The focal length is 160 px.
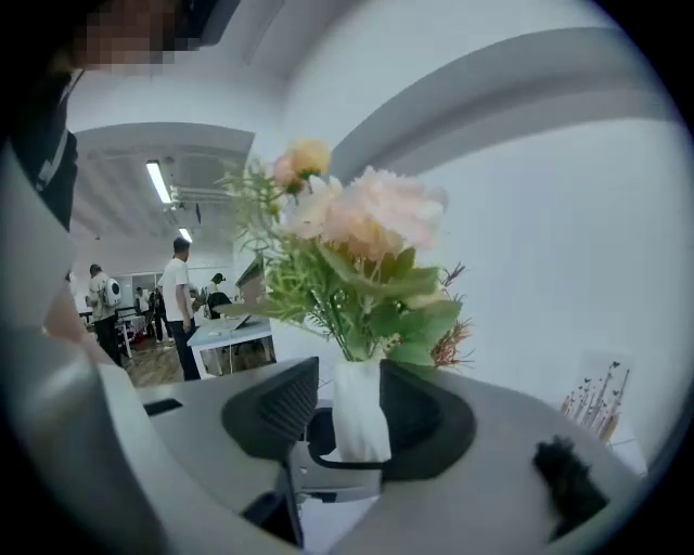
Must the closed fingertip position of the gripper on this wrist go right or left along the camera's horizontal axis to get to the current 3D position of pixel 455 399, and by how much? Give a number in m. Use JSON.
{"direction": "right", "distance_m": 0.051}

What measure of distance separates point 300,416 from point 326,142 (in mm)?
703

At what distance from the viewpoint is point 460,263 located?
0.363 m

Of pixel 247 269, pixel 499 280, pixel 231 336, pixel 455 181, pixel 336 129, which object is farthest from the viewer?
pixel 247 269

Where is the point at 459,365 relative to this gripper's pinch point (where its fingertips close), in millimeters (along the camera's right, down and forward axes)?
(302, 184, 254)

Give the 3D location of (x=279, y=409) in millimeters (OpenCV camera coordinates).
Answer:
(-34, 64, 63)

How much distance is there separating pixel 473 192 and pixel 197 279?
453.3 centimetres

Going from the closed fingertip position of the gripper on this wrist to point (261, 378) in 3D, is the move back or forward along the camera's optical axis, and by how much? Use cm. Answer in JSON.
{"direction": "back", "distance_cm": 3.8}

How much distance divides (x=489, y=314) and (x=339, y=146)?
0.651 metres

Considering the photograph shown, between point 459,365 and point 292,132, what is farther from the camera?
point 292,132

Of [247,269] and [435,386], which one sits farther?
[247,269]

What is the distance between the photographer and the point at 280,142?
860 mm

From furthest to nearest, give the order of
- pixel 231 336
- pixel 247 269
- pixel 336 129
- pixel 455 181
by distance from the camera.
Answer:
pixel 247 269
pixel 231 336
pixel 336 129
pixel 455 181

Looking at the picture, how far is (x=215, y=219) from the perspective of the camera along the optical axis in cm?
311.0

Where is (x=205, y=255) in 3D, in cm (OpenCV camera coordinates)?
(-350.7, -55.7, 318.3)

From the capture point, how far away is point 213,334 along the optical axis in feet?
3.318

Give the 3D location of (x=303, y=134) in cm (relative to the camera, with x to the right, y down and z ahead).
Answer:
(-23.0, -70.6, 63.3)

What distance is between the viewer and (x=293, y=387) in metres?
0.076

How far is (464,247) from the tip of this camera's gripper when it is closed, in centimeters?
40.4

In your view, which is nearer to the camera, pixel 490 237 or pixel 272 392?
pixel 272 392

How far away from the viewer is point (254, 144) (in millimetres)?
778

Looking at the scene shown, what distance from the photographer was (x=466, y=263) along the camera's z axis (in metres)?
0.352

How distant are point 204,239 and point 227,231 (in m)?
0.611

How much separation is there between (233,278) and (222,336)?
10.585ft

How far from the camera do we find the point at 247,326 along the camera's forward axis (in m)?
1.295

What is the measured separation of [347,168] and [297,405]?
2.327 ft

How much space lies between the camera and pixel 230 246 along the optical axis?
359.2 centimetres
